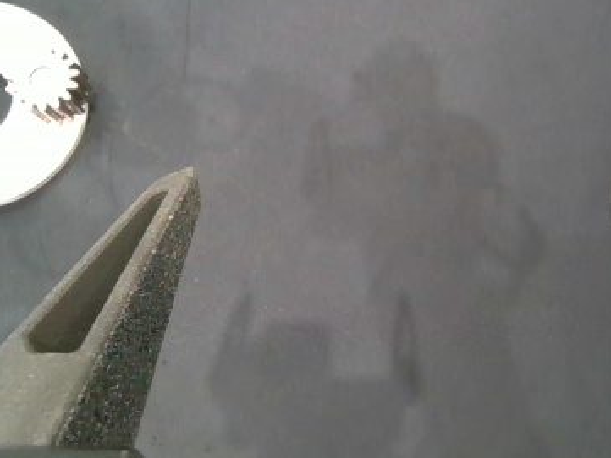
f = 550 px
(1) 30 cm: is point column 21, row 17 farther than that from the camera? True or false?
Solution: True.
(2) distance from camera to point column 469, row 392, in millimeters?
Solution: 352 mm.
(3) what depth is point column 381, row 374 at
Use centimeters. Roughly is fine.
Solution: 35 cm.
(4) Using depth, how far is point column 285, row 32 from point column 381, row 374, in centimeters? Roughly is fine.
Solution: 24 cm.
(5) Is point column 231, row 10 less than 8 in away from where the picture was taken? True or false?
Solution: False.
